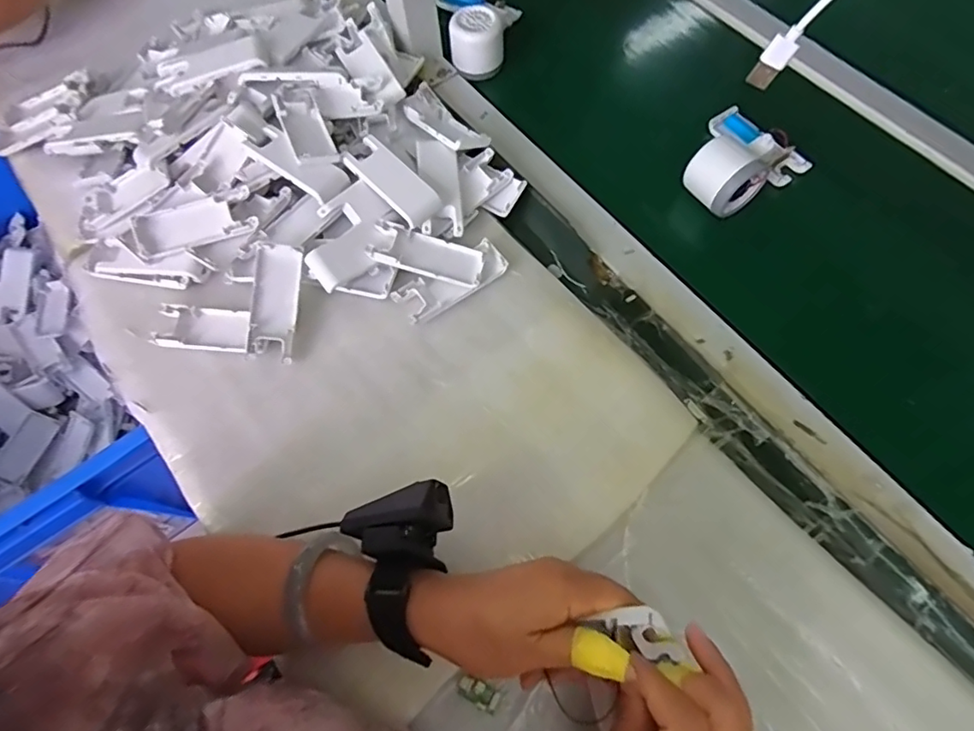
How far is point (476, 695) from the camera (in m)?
0.366
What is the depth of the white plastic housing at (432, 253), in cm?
49.0
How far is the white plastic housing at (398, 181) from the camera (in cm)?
50.2
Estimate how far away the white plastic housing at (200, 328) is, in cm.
48.0
